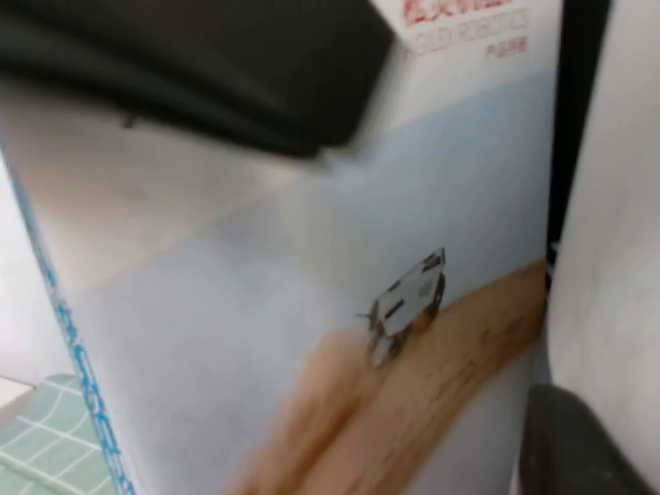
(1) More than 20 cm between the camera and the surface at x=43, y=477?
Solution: yes
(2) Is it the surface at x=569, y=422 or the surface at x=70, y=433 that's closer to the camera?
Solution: surface at x=569, y=422
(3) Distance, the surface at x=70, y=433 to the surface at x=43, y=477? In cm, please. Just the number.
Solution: 4.9
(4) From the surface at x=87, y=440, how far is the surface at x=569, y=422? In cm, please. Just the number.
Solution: 46.9
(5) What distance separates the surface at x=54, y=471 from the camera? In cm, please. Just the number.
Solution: 46.2
